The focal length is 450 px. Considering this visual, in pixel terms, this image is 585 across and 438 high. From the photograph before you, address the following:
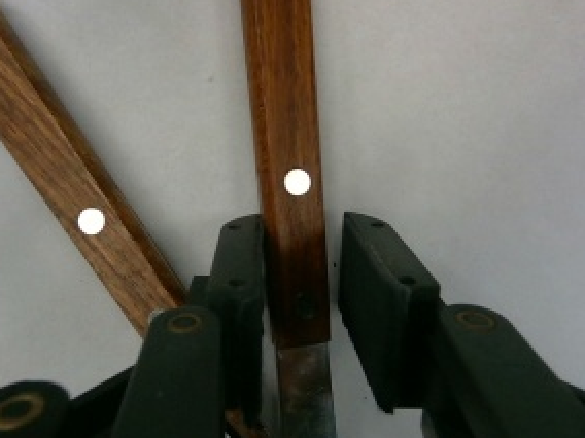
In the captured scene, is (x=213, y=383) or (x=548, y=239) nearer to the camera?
(x=213, y=383)

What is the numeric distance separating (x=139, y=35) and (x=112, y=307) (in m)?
0.067

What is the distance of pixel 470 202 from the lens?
0.113 metres

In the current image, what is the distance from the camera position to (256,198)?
4.32 inches

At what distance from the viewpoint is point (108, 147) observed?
0.350 ft

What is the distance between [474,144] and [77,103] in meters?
0.098

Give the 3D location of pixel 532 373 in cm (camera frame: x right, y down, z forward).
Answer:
(3.0, 2.0, 5.8)

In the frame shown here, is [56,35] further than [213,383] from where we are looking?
Yes

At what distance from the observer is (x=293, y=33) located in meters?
0.098

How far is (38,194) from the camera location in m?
0.106

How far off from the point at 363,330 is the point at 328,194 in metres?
0.038

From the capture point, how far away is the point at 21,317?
0.108 metres

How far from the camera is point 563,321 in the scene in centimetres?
11.6

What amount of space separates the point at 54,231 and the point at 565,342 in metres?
0.131

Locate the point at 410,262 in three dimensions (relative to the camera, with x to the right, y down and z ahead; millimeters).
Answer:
(20, 7, 78)

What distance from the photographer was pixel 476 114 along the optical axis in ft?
0.367

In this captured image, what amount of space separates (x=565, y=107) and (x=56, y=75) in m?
0.125

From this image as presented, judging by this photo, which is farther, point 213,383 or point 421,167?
point 421,167

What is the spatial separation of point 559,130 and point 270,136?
7.2 centimetres

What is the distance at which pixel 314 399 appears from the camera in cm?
9.0

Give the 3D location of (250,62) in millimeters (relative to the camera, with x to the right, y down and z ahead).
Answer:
(-10, -35, 99)
